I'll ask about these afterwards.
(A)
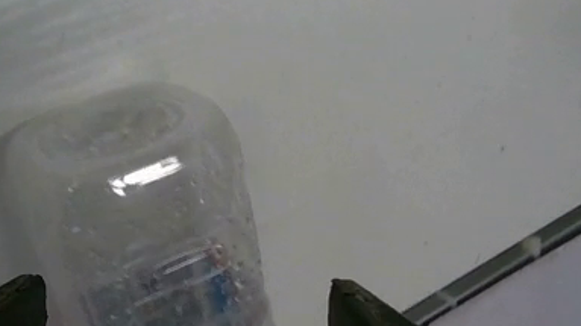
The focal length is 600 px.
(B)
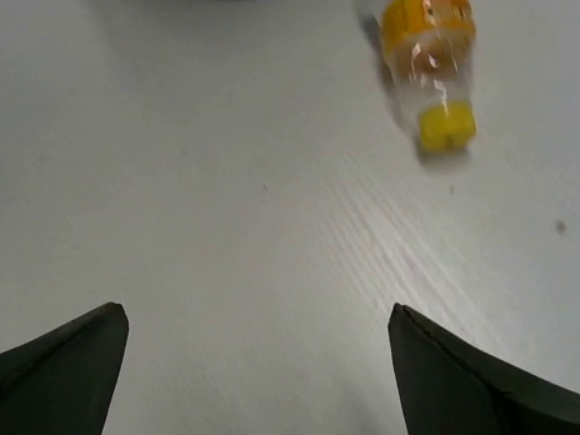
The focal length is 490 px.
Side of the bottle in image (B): right.
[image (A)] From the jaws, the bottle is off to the left as seen in the photo.
